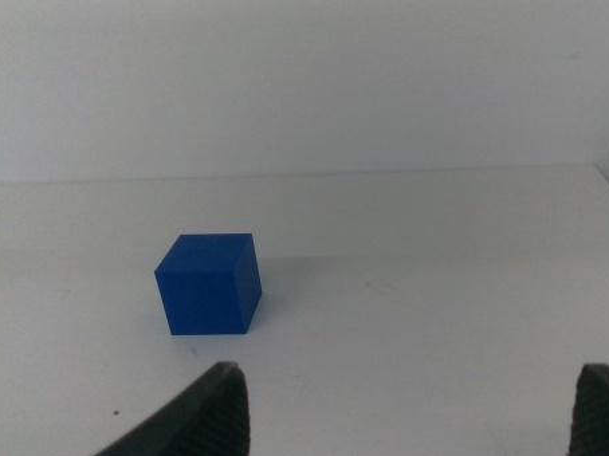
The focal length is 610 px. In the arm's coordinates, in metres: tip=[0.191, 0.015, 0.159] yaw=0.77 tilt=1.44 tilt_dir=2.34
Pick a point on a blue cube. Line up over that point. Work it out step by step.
Blue cube: pixel (208, 275)
Spot straight below the gripper: below the image
Gap right in the image ≈ -0.118 m
Gap up in the image ≈ 0.242 m
Image right, in the arm's axes = (cos(yaw), sin(yaw)) = (cos(0.77), sin(0.77)) = (0.718, 0.696)
Image up, in the arm's axes = (-sin(yaw), cos(yaw)) = (-0.696, 0.718)
Move = gap right × image right + gap up × image up = -0.118 × (0.718, 0.696) + 0.242 × (-0.696, 0.718) = (-0.253, 0.092) m
Goal = tip + move = (0.191, 0.015) + (-0.253, 0.092) = (-0.062, 0.107) m
Distance to move = √((-0.253)² + 0.092²) = 0.269 m
Lined up before the move (within 0.02 m)? 0.269 ≥ 0.02, so no
